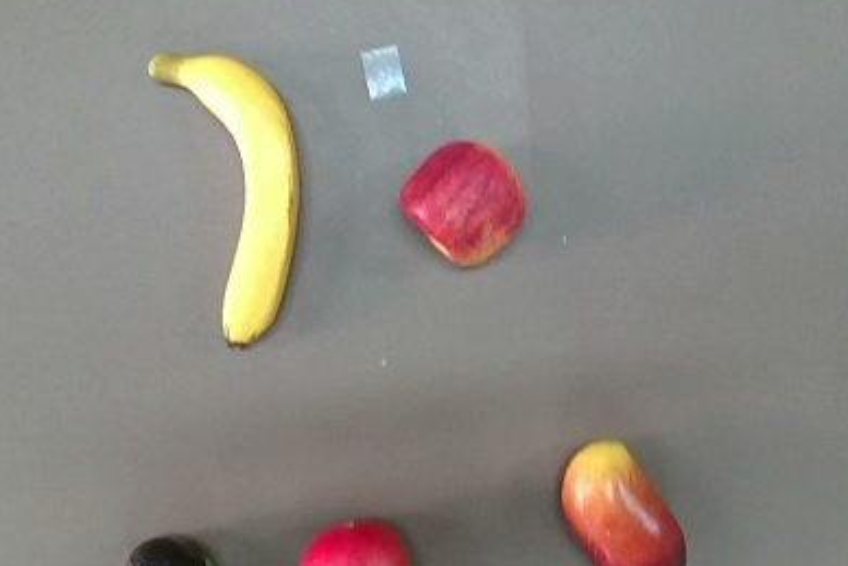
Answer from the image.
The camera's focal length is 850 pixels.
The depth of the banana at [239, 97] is 0.521 m.
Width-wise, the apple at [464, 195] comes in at 0.072 m.
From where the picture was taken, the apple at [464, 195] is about 0.505 m away.
